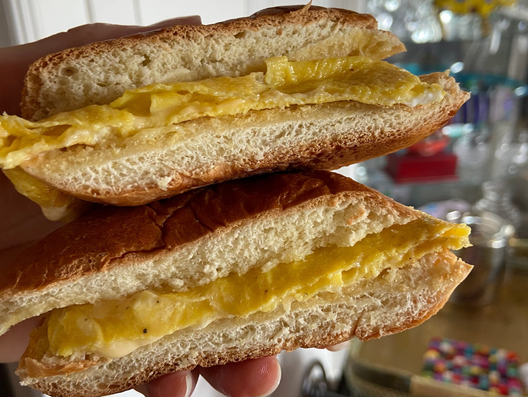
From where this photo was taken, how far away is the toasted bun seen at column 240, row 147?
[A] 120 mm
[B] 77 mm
[A]
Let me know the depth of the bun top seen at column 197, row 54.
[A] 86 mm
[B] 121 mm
[B]
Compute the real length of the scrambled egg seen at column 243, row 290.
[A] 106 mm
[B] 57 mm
[A]
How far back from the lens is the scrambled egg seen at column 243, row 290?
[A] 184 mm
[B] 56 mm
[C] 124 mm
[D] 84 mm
[C]
